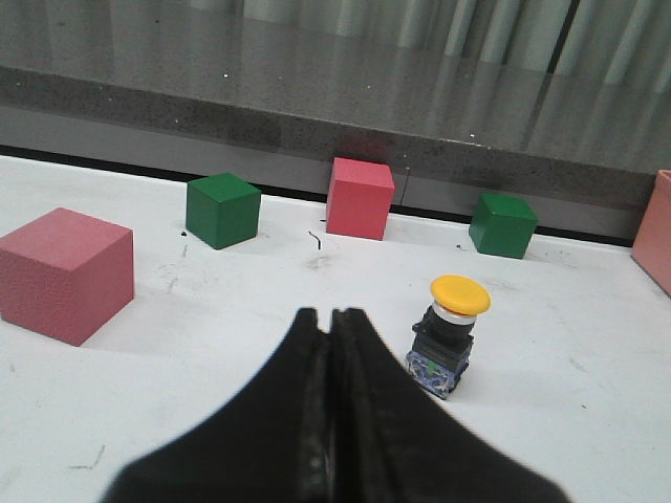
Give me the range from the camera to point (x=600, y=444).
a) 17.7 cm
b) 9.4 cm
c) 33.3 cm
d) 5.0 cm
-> c
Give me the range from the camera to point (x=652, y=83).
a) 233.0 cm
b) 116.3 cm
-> b
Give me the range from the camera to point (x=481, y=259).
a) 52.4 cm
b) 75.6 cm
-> a
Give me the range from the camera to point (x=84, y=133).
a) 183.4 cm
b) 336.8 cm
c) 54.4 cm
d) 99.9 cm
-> c
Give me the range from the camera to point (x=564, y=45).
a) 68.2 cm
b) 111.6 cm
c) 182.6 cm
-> b
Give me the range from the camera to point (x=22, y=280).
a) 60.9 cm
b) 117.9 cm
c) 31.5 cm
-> c
